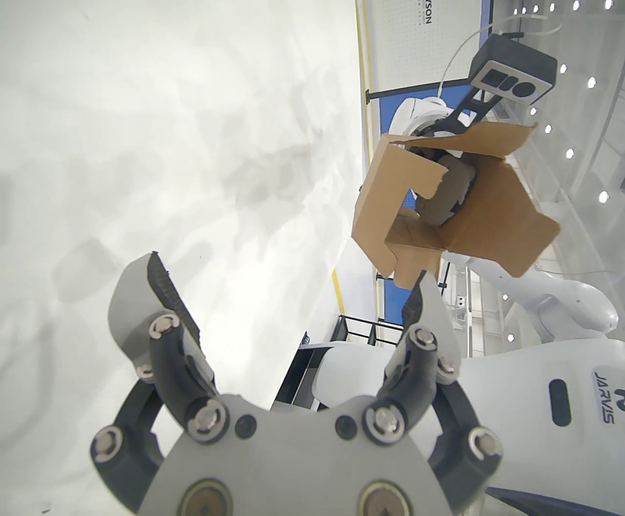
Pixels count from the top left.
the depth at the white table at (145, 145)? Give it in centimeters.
14.8 centimetres
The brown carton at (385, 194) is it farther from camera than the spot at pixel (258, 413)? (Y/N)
Y
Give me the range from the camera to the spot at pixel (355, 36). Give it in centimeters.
47.0 centimetres
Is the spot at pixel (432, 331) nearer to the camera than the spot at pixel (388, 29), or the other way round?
The spot at pixel (432, 331)
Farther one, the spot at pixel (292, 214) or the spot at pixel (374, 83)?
The spot at pixel (374, 83)
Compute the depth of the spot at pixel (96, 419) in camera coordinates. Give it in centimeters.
13.6 centimetres
